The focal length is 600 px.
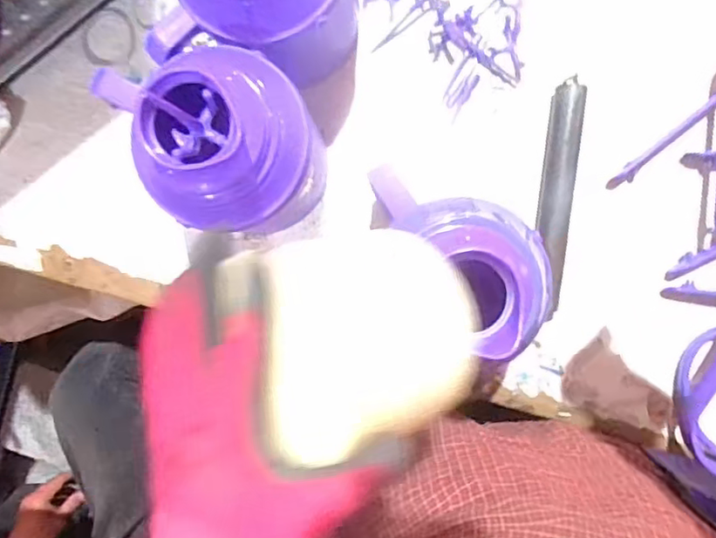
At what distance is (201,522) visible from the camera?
25.8 centimetres

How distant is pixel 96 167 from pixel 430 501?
1.668ft

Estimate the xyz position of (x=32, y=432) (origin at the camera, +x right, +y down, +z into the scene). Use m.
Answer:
(-0.669, 0.335, 1.185)

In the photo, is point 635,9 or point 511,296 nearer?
point 511,296

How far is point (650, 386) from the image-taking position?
63.8cm

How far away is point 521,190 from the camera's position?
2.116ft

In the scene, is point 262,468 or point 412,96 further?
point 412,96

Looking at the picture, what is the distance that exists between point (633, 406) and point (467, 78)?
15.40 inches

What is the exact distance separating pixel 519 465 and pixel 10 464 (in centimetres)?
119.6

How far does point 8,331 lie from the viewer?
939 millimetres

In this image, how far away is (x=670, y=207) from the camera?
638 mm

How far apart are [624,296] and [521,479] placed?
268mm

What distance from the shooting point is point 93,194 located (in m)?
0.675

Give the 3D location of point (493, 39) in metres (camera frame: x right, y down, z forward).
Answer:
(0.137, -0.233, 0.628)

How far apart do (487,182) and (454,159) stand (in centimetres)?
4.3

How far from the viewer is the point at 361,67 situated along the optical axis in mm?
643

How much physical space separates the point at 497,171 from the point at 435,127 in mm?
81

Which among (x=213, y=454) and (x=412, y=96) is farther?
(x=412, y=96)

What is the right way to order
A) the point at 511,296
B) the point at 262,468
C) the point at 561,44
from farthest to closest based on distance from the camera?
the point at 561,44 → the point at 511,296 → the point at 262,468

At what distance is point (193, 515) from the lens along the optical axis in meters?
0.259

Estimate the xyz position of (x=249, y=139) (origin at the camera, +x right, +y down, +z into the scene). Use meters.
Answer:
(-0.080, -0.094, 0.441)

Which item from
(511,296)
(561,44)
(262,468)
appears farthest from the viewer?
(561,44)

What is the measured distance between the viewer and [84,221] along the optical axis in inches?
26.62
